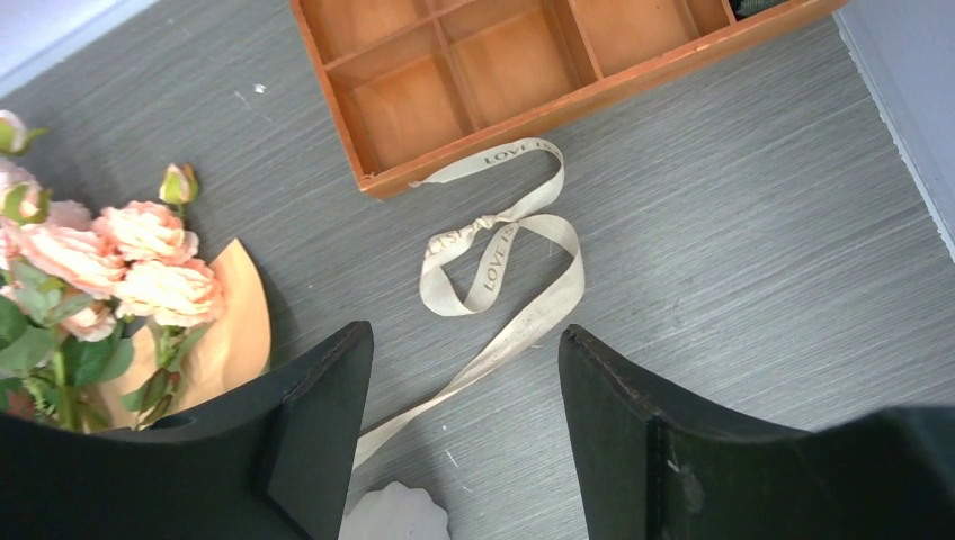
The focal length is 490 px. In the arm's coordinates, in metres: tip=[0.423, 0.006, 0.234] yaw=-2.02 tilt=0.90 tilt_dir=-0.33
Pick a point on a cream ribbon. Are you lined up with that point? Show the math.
Cream ribbon: pixel (549, 308)
Going straight down, the gripper lands at: (509, 303)
Error right in the image ≈ 0.029 m
Error up in the image ≈ -0.003 m
Image right, in the arm's axes = (cos(yaw), sin(yaw)) = (cos(-2.02), sin(-2.02)) = (-0.434, -0.901)
Image up, in the arm's axes = (-sin(yaw), cos(yaw)) = (0.901, -0.434)
Move = error right × image right + error up × image up = 0.029 × (-0.434, -0.901) + (-0.003) × (0.901, -0.434) = (-0.015, -0.025) m
Target = tip + move = (0.423, 0.006) + (-0.015, -0.025) = (0.408, -0.019) m
Distance to move = √((-0.015)² + (-0.025)²) = 0.029 m
Lined up (within 0.02 m)? 0.029 ≥ 0.02, so no
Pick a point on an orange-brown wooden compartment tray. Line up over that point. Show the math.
Orange-brown wooden compartment tray: pixel (455, 75)
Going straight down, the gripper lands at: (509, 303)
Error right in the image ≈ -0.035 m
Error up in the image ≈ 0.162 m
Image right, in the arm's axes = (cos(yaw), sin(yaw)) = (cos(-2.02), sin(-2.02)) = (-0.434, -0.901)
Image up, in the arm's axes = (-sin(yaw), cos(yaw)) = (0.901, -0.434)
Move = error right × image right + error up × image up = -0.035 × (-0.434, -0.901) + 0.162 × (0.901, -0.434) = (0.161, -0.039) m
Target = tip + move = (0.423, 0.006) + (0.161, -0.039) = (0.584, -0.033) m
Distance to move = √(0.161² + (-0.039)²) = 0.166 m
Already lined up (within 0.02 m)? 0.166 ≥ 0.02, so no
